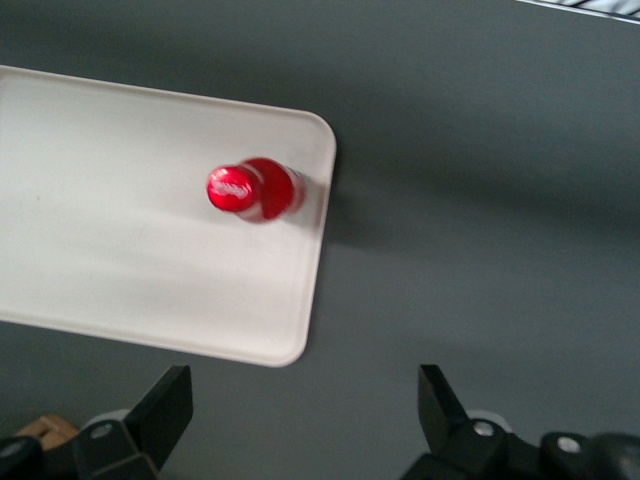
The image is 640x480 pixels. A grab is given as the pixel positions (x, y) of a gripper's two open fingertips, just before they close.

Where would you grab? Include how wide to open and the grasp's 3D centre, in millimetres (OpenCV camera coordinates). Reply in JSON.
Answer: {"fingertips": [[248, 233], [257, 149]], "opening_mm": 53, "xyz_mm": [-45, -31, 244]}

